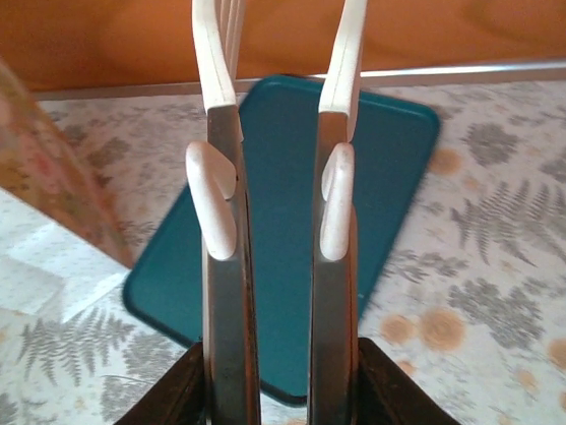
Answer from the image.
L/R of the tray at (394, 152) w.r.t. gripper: right
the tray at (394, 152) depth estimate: 47cm
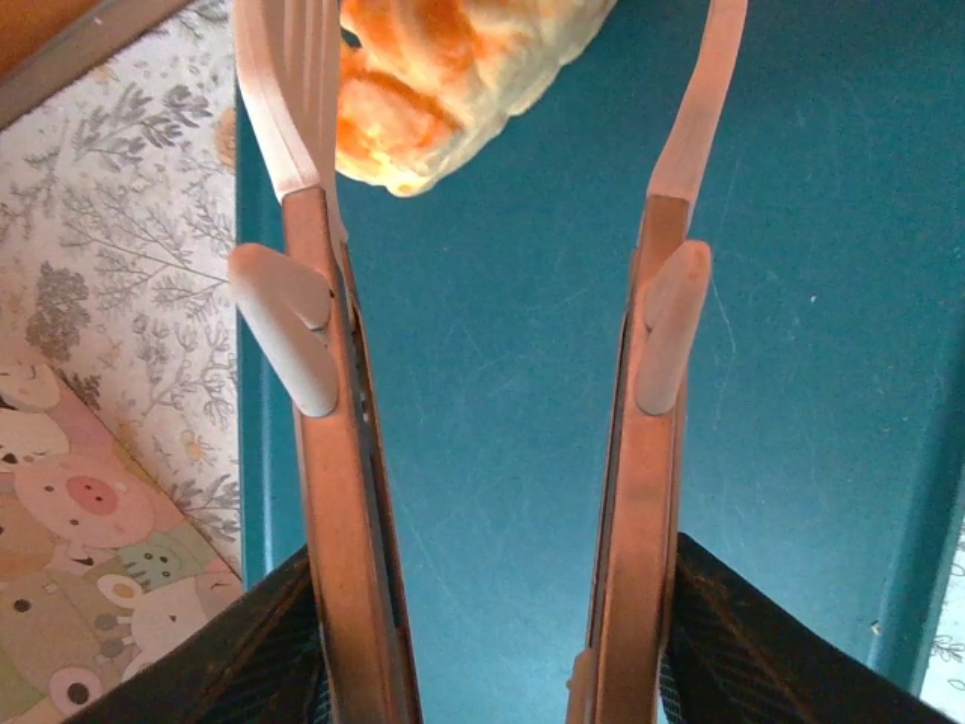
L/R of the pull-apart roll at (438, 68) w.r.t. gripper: left
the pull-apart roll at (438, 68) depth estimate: 17cm
